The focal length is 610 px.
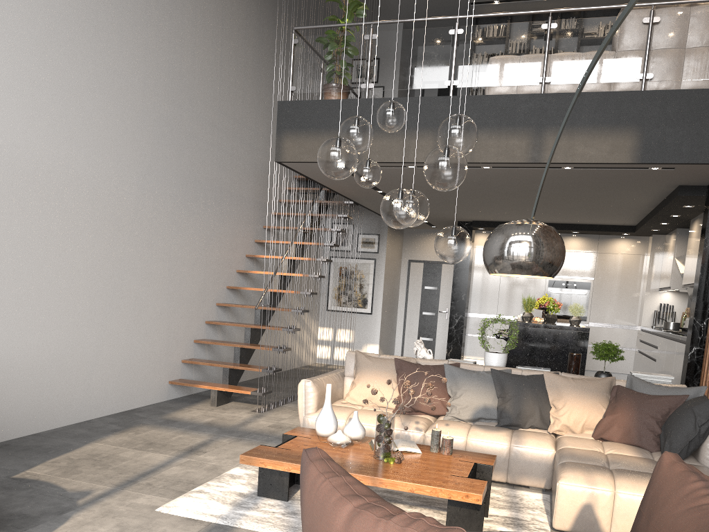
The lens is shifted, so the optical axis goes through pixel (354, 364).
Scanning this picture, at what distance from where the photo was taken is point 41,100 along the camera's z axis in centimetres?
485

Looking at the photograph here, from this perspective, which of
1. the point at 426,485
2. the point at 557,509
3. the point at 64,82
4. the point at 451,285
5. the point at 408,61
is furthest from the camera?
the point at 451,285

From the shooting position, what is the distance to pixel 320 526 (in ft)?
5.35

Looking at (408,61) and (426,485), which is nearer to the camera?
(426,485)

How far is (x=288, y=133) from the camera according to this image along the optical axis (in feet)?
20.3

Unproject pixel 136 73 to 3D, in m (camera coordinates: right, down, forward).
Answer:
(-2.11, -2.82, 5.87)

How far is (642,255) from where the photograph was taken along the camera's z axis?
31.3ft

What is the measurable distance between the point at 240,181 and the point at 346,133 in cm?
467

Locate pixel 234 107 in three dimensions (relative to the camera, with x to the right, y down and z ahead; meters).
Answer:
(-1.51, -3.24, 7.62)

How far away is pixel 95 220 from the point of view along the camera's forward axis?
5.54 m

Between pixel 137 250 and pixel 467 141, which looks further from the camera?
pixel 137 250

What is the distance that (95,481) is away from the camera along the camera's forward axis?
160 inches

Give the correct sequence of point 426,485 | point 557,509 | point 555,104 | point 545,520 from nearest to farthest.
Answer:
point 426,485 → point 557,509 → point 545,520 → point 555,104

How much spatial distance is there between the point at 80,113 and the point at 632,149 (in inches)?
188

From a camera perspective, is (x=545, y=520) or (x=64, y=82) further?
(x=64, y=82)

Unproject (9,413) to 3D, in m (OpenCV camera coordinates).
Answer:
(-2.77, 0.39, 4.87)

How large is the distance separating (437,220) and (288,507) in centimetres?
742

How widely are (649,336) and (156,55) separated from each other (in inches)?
281

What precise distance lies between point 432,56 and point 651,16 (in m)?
1.88

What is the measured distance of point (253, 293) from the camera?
8.61 m

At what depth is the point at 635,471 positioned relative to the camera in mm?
3804

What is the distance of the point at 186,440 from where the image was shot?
17.2 ft

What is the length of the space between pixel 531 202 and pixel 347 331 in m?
4.37
